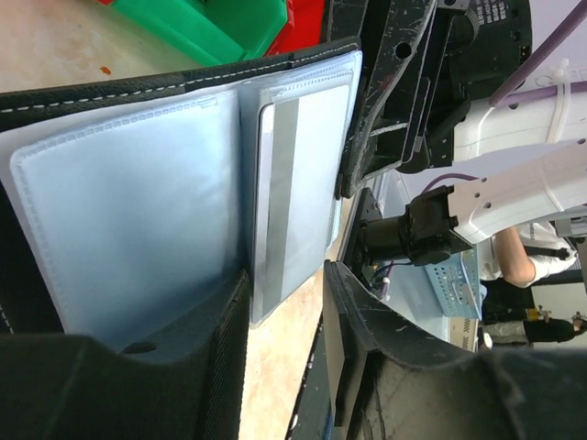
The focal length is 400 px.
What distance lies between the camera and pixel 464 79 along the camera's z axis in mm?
288

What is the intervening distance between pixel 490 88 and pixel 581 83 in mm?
75

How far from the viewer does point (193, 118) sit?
106mm

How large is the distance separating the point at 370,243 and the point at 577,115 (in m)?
0.302

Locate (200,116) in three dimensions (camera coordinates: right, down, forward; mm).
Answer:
(-25, -28, 107)

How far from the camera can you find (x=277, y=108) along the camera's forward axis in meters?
0.123

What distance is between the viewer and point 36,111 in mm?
81

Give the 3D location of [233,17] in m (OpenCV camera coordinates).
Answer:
(-0.051, -0.171, 0.334)

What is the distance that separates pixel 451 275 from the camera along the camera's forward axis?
880 mm

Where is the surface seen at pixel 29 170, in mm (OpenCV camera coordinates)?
(-55, -10, 81)

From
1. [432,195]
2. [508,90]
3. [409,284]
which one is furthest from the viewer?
[409,284]

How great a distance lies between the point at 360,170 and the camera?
0.659 feet

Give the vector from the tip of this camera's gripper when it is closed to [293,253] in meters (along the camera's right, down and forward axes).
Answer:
(0.001, -0.006, 0.014)

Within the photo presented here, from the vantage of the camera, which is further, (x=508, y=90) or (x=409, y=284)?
(x=409, y=284)

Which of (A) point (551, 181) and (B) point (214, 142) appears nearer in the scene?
(B) point (214, 142)

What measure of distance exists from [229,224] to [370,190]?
1.751 feet

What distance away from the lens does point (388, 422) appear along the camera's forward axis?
62 millimetres

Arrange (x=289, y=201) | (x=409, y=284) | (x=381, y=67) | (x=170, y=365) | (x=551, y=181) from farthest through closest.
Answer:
(x=409, y=284)
(x=551, y=181)
(x=381, y=67)
(x=289, y=201)
(x=170, y=365)

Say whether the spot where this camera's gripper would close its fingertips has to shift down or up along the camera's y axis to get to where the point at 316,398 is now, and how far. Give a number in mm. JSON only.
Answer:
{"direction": "down", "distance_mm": 167}

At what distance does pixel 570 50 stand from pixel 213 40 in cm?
61.2

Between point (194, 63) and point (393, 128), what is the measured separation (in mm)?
196

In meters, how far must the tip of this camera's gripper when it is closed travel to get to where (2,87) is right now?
0.179

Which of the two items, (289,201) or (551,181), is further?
(551,181)

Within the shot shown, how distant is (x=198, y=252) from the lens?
4.90 inches

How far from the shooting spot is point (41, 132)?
0.269 ft

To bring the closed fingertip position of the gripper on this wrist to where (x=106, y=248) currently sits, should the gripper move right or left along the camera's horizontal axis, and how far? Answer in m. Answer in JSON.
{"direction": "left", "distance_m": 0.046}

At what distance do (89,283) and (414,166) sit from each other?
12.24 inches
